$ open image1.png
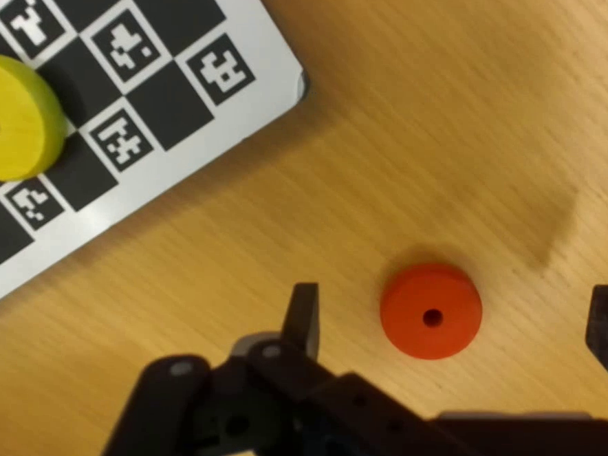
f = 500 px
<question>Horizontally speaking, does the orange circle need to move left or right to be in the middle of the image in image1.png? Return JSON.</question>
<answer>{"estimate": "left"}</answer>
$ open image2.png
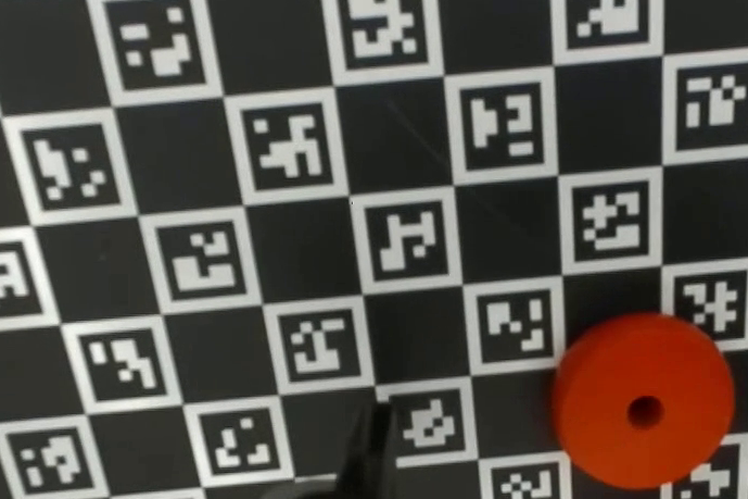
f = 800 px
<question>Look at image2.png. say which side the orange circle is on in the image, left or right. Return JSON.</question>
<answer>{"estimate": "right"}</answer>
